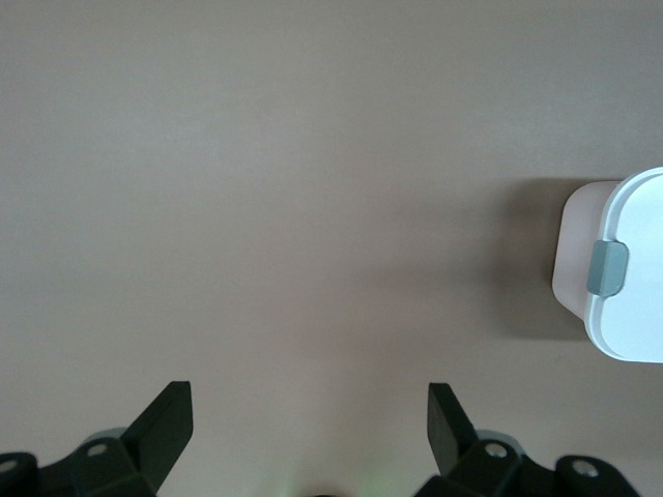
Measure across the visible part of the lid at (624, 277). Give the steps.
Physical size: about 22.2 cm
Endpoints: (624, 181), (624, 359)
Size in the image = 359 - 181 = 178 px
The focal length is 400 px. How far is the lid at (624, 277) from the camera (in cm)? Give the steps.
Depth = focal length * physical size / size in the image = 400 * 22.2 / 178 = 49.9 cm
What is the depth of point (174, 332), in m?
0.65
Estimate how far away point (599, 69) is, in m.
0.57
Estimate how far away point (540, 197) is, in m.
0.60
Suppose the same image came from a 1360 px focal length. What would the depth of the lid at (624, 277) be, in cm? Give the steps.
Depth = focal length * physical size / size in the image = 1360 * 22.2 / 178 = 169.6 cm
